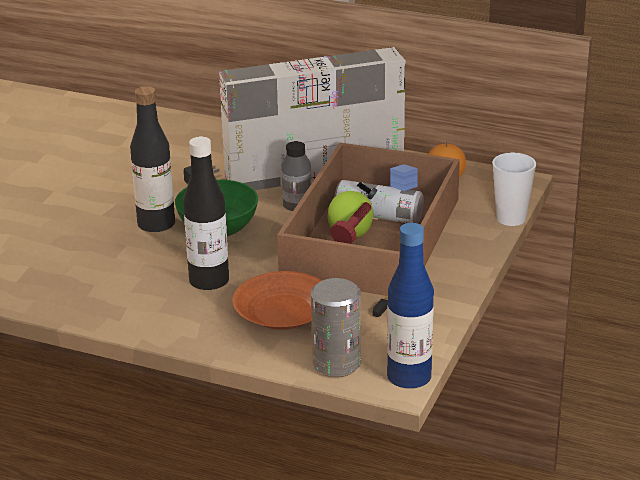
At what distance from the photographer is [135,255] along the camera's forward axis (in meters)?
2.309

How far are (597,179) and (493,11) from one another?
20.69 inches

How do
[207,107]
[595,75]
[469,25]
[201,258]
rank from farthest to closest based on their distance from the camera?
[595,75], [207,107], [469,25], [201,258]

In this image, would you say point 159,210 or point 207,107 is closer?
point 159,210

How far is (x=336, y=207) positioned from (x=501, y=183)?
0.259 metres

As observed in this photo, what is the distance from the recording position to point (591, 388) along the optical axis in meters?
3.251

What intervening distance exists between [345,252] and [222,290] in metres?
0.192

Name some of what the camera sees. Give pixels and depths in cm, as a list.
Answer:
- bolt [348, 227]: 222.7 cm
- cup [513, 187]: 231.9 cm

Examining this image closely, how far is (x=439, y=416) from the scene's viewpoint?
306.1 centimetres

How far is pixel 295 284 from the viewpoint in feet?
7.245

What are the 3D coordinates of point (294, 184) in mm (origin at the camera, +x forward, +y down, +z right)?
(2388, -88, -40)

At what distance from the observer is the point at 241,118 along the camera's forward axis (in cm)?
239.8

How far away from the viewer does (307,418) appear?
10.435ft

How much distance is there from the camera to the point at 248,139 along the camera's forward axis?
242.1 centimetres

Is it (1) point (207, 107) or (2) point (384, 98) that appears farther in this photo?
(1) point (207, 107)

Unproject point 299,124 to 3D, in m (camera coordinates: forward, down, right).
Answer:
(2.433, -0.186, -0.033)

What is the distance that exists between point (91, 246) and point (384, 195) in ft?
1.511

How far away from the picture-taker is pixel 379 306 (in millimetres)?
2156
